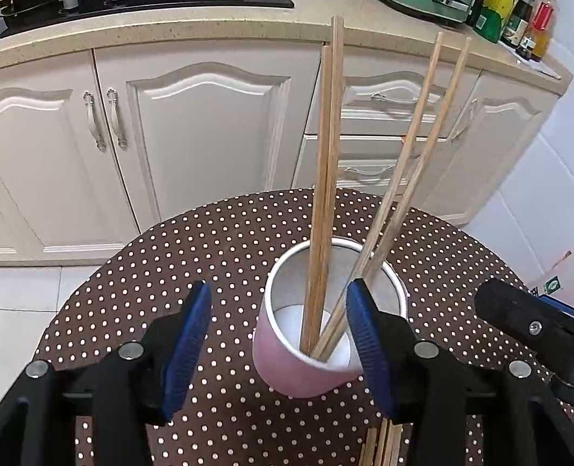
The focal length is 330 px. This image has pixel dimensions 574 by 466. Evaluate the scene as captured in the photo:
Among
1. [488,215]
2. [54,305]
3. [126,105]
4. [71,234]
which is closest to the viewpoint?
[126,105]

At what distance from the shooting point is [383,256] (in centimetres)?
18.6

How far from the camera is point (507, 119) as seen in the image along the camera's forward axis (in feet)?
2.48

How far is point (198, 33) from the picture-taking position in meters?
0.44

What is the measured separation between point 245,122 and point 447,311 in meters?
0.50

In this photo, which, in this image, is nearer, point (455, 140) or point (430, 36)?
point (430, 36)

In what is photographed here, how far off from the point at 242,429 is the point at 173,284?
13.6cm

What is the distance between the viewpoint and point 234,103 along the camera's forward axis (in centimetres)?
57.8

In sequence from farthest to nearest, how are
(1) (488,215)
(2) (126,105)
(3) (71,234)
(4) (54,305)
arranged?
(1) (488,215) > (4) (54,305) > (3) (71,234) > (2) (126,105)

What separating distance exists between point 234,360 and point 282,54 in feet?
1.59

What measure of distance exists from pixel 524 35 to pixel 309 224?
3.025ft

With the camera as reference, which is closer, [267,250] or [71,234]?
[267,250]

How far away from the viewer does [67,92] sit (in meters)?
0.46

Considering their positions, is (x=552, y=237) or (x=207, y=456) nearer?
(x=207, y=456)

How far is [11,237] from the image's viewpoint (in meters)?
0.73

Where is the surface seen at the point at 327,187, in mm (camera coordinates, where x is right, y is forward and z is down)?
(22, 178, -24)

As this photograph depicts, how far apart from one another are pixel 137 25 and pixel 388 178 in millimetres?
711

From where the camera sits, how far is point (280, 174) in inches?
30.34

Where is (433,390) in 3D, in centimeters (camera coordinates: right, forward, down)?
(3.4, 6.6, 3.7)

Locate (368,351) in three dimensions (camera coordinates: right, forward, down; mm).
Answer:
(25, 96, 37)

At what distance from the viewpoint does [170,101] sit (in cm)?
54.2

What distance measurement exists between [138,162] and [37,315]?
2.228 feet

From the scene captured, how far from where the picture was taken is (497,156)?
0.89 metres
